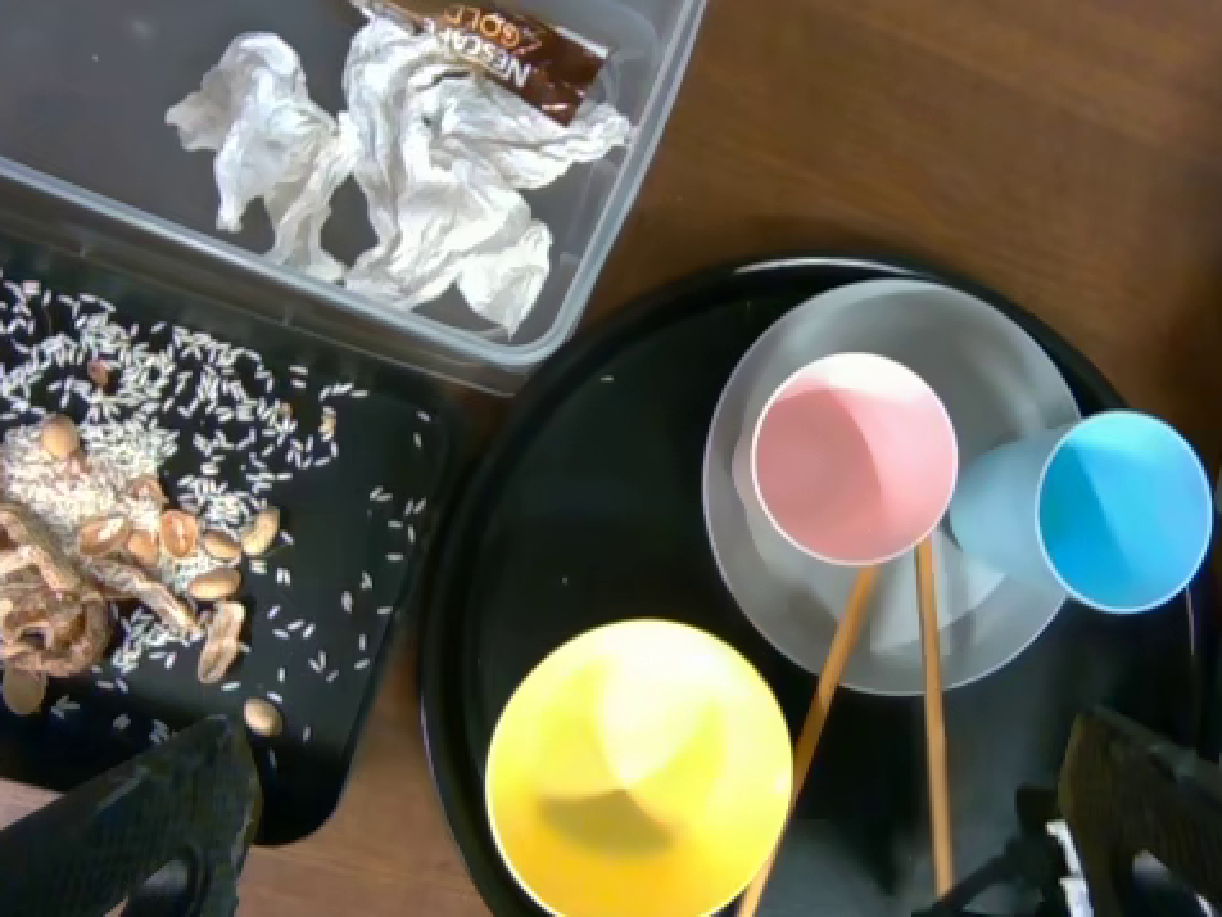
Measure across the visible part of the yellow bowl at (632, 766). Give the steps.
True size ≈ 12.1 cm
Edge pixels: (486, 770), (791, 770)
Apparent size = 791 - 486 = 305 px
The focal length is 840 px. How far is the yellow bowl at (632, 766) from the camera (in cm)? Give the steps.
Distance = focal length · true size / apparent size = 840 · 12.1 / 305 = 33.3 cm
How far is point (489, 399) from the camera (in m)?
0.37
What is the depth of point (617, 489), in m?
0.37
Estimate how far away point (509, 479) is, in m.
0.36
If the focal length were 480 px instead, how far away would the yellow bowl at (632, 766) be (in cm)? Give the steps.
Distance = focal length · true size / apparent size = 480 · 12.1 / 305 = 19.0 cm
